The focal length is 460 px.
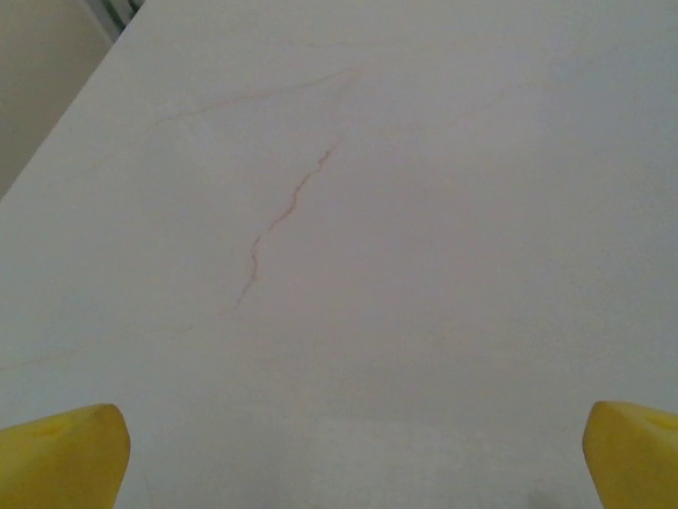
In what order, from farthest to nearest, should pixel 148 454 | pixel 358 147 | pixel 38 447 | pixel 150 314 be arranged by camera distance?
pixel 358 147
pixel 150 314
pixel 148 454
pixel 38 447

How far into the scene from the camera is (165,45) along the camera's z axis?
345 millimetres

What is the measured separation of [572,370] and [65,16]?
0.47 m

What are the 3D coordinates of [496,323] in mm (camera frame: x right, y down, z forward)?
(56, 25, 162)

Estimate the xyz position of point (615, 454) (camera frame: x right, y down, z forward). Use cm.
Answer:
(5.2, 3.7, 8.3)

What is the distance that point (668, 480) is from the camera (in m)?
0.07

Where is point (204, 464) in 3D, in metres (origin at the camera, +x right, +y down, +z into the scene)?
(-0.047, 0.073, 0.158)

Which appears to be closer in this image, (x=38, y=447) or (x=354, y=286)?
(x=38, y=447)

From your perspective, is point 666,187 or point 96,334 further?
point 96,334

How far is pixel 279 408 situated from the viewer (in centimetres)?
16.3

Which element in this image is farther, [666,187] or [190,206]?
[190,206]

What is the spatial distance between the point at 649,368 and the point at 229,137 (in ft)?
0.74

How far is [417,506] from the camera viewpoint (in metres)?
0.14

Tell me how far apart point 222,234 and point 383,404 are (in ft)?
0.37

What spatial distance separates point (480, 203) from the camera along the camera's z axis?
194 mm

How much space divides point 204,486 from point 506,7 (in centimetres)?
29.6

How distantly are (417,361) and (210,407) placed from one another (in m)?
0.08

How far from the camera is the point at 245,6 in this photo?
353 mm

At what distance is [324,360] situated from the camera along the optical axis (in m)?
0.17

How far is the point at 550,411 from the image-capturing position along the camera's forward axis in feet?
0.47

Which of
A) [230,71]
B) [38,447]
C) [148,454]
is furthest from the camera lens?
[230,71]

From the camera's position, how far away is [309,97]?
0.873 ft

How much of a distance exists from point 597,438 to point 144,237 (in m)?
0.21
